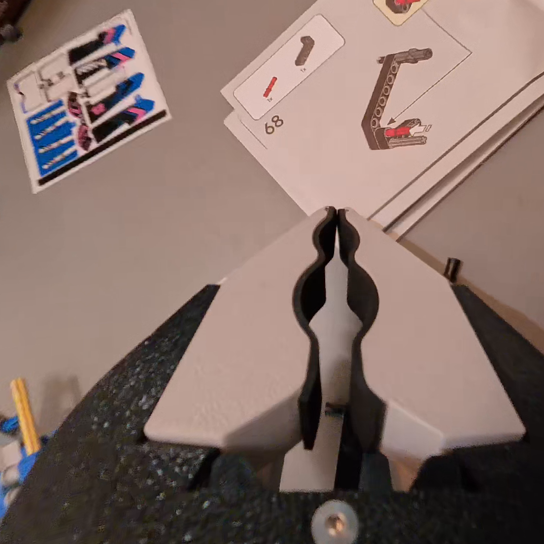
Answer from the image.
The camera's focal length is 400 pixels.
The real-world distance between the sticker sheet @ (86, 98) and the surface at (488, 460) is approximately 25.3 centimetres.
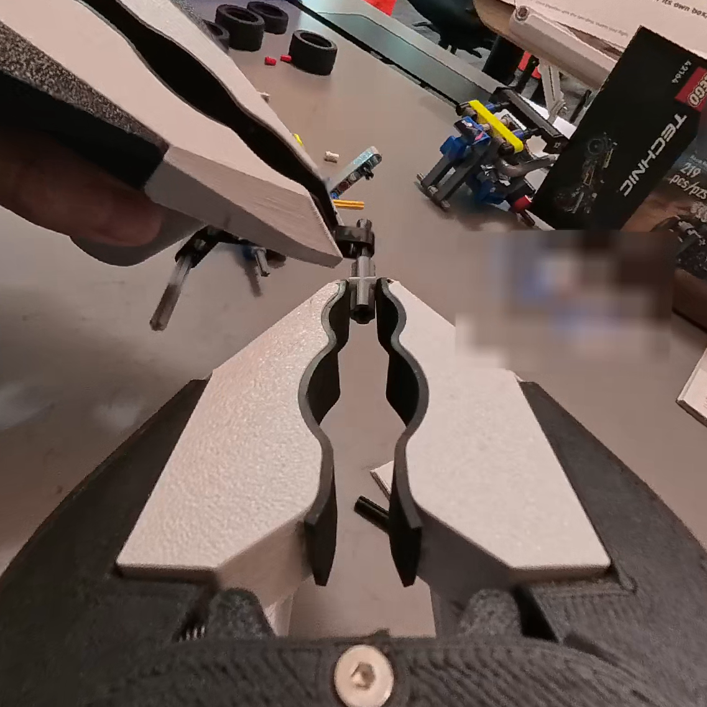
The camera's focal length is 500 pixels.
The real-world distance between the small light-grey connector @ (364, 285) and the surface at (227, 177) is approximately 4.6 centimetres.
